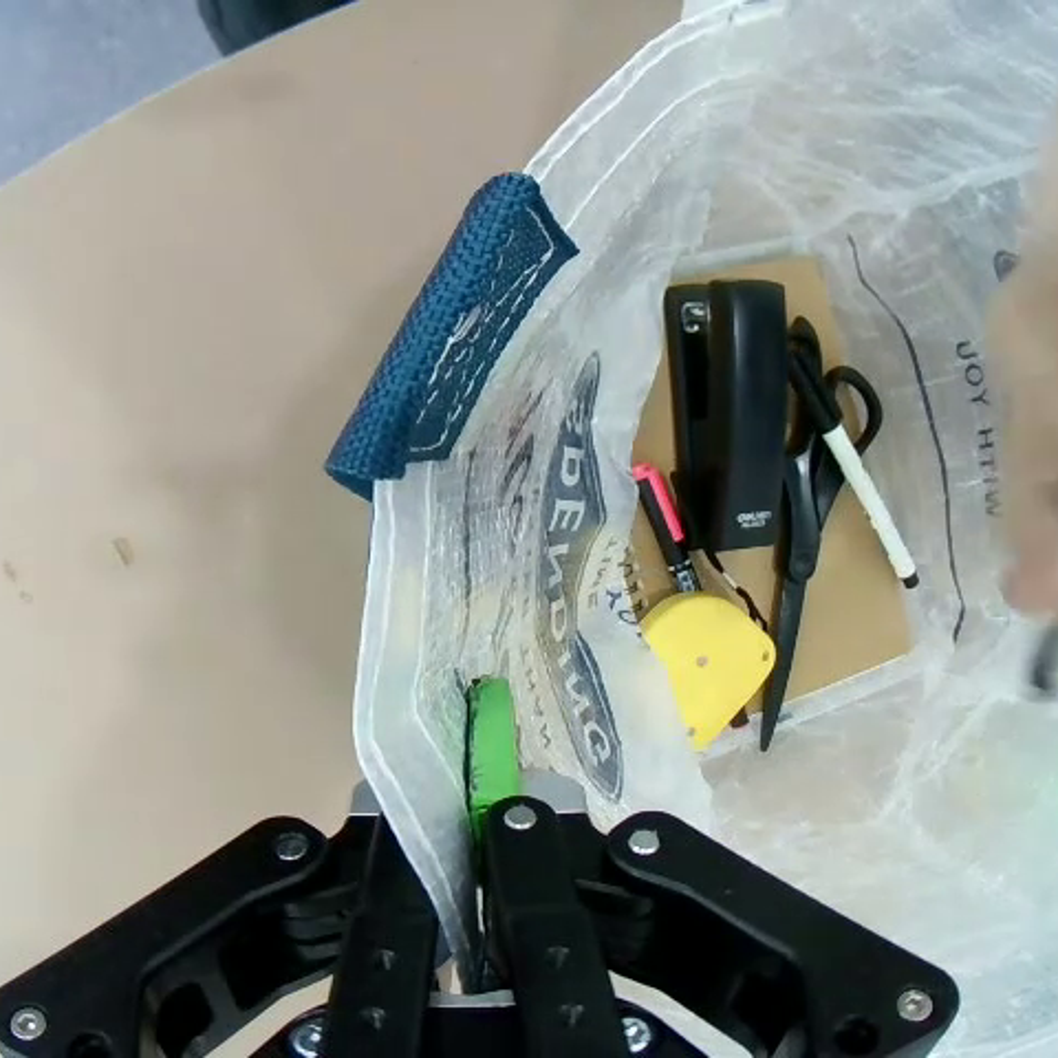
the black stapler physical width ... 4.5 cm.
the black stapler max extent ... 10.7 cm.
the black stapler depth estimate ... 29.6 cm.
